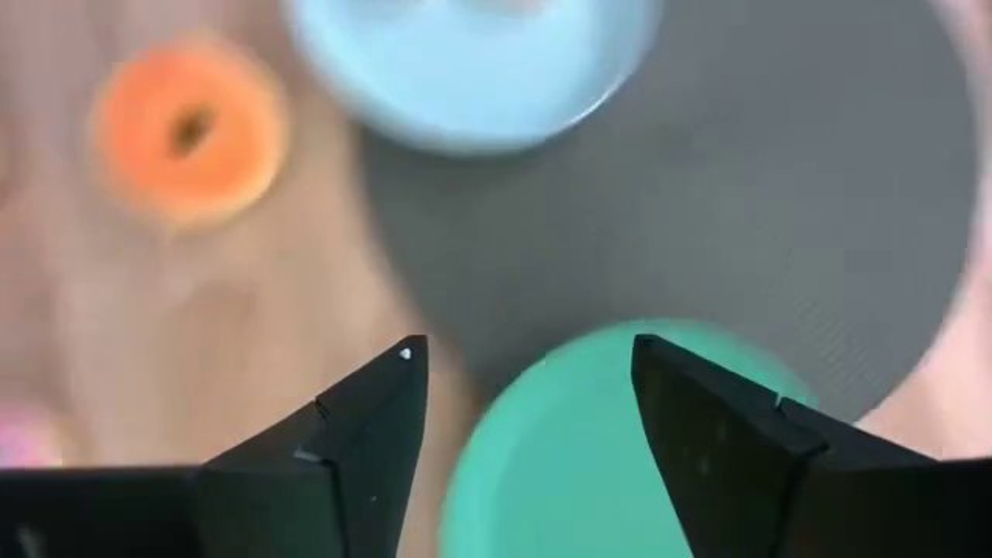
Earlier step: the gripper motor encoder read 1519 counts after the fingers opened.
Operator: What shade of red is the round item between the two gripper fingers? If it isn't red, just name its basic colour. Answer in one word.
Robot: Green
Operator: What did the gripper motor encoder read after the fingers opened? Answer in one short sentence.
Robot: It read 1519 counts.
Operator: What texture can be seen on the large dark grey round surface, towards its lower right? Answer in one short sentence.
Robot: It has a fine, woven-looking texture.
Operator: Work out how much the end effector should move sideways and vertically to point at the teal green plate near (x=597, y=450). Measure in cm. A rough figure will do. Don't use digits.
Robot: four centimetres to the right, twelve centimetres down
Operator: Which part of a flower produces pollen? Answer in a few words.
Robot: The anther of the stamen
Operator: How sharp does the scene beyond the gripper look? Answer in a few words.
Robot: Quite blurry
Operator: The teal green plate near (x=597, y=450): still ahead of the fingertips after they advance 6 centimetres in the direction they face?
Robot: yes
